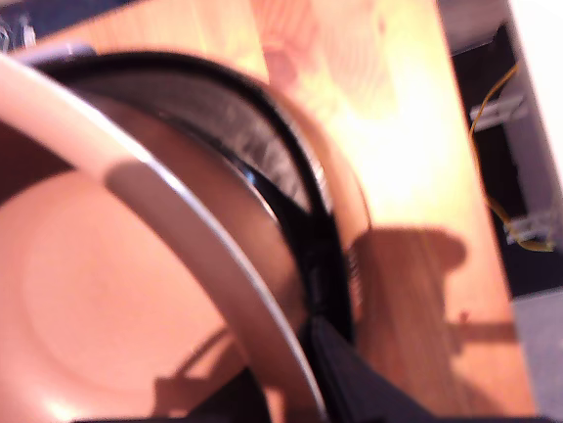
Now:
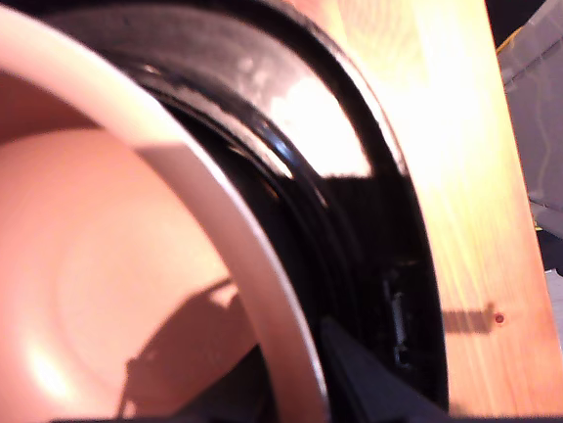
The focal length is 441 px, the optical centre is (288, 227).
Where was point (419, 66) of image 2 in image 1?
[392, 102]
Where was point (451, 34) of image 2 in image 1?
[418, 76]
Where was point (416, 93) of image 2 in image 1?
[390, 125]
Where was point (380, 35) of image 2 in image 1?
[359, 77]
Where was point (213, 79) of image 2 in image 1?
[206, 131]
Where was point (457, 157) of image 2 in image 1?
[425, 178]
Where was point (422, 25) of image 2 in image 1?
[394, 69]
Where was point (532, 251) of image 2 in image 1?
[491, 258]
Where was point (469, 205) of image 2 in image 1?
[436, 219]
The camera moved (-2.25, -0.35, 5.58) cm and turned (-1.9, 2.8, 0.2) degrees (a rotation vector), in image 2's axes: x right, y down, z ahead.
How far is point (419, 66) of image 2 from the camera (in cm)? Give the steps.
Same point in image 1: (392, 102)
Lens distortion: small
With the camera's turn undone = (392, 102) rotated by (1.9, -2.8, -0.2) degrees = (370, 87)
Parallax in x = 370 - 419 = -49 px
Pixels from centre = 370 - 288 = 82 px
Depth = (focal length * move right - pixels from centre * move ahead) / parallax = (441 * (-2.25) - 82 * 5.58) / (-49) = (-992.25 - 457.56) / (-49) = -1449.81 / (-49) = 29.6 cm
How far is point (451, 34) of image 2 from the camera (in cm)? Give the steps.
Same point in image 1: (418, 76)
Lens distortion: small
With the camera's turn undone = (418, 76) rotated by (1.9, -2.8, -0.2) degrees = (396, 61)
Parallax in x = 396 - 451 = -55 px
Pixels from centre = 396 - 288 = 108 px
Depth = (focal length * move right - pixels from centre * move ahead) / parallax = (441 * (-2.25) - 108 * 5.58) / (-55) = (-992.25 - 602.64) / (-55) = -1594.89 / (-55) = 29.0 cm
